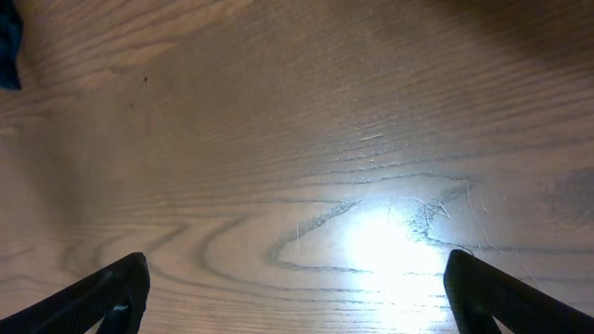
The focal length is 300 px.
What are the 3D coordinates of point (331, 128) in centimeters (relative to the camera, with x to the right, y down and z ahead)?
(3.0, -2.9, 23.9)

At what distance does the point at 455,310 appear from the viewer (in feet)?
0.30

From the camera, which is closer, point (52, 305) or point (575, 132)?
point (52, 305)

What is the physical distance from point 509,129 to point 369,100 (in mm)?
90

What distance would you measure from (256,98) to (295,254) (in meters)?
0.15

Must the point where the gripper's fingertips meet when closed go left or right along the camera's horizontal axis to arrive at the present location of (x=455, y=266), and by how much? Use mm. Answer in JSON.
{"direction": "right", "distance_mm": 49}

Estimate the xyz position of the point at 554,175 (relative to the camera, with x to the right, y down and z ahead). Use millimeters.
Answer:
(161, 6, 184)

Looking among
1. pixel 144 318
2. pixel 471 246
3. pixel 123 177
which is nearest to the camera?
pixel 471 246

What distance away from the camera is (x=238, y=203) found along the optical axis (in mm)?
296

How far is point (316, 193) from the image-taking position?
0.26 meters

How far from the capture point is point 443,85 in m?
0.20

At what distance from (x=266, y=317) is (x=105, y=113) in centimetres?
29.5

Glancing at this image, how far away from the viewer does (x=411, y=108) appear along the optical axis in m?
0.21

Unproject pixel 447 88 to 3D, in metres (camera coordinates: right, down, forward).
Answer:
(0.102, -0.051, 0.199)

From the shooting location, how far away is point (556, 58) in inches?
6.79

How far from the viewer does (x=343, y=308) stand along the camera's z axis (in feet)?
0.88

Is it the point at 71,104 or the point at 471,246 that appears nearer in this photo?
the point at 471,246

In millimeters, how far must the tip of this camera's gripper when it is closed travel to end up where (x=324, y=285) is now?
195

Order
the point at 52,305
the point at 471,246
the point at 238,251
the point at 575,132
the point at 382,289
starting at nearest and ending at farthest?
the point at 52,305, the point at 575,132, the point at 471,246, the point at 382,289, the point at 238,251

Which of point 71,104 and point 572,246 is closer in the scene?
point 572,246

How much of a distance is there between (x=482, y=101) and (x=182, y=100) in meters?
0.26

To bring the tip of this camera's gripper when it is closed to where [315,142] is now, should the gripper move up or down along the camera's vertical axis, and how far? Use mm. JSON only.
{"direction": "up", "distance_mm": 54}

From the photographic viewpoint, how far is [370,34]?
0.21 metres

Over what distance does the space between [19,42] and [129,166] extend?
0.774 ft

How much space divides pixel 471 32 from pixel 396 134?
0.255 feet

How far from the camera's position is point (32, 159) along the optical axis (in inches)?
17.48

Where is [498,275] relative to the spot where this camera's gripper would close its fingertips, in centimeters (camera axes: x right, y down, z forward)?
(5.1, -0.7, -2.0)
